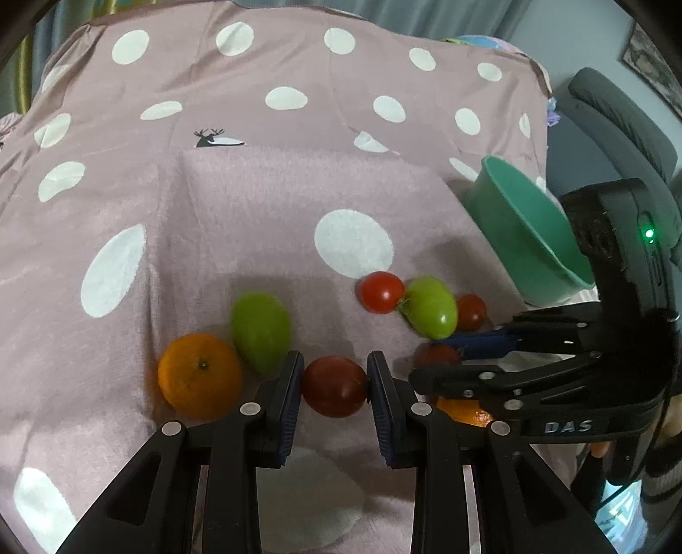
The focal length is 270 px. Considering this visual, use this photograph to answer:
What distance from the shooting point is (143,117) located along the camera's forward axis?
263 millimetres

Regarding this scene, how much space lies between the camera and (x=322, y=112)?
1.219 feet

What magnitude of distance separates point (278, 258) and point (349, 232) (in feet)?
0.224

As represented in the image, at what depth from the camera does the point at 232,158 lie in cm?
20.9

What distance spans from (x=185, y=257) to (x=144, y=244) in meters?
0.031

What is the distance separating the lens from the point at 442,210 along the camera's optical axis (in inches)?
10.21

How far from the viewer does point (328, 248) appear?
21.3cm

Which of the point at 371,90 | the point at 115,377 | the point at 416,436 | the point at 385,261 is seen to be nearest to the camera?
the point at 416,436

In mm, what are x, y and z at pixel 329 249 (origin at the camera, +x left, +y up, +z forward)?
(9, 22, 213)

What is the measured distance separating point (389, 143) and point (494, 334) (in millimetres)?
334

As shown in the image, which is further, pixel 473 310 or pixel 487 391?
pixel 473 310

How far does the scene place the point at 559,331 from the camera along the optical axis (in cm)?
12.6

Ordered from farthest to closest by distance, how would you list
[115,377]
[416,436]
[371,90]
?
[371,90] → [115,377] → [416,436]

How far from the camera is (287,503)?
91mm

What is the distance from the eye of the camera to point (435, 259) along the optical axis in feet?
0.756

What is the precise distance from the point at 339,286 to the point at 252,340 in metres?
0.085

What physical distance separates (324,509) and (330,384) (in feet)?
0.209

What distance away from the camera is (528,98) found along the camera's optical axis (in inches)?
18.00

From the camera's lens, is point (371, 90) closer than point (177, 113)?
No

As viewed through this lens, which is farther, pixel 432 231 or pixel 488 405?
pixel 432 231

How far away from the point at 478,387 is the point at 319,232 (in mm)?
165

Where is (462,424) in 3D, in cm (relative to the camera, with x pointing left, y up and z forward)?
(-4.0, -4.8, 7.1)

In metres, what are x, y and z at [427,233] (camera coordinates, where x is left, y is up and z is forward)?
(-0.083, 0.042, 0.245)
